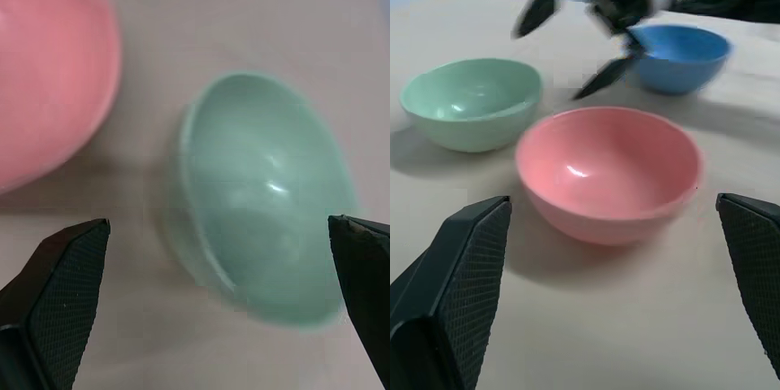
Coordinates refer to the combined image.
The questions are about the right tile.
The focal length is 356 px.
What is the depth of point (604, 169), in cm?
29.8
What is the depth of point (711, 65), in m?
0.385
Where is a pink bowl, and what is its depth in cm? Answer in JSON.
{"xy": [604, 170], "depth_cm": 29.8}
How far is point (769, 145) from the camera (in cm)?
34.1
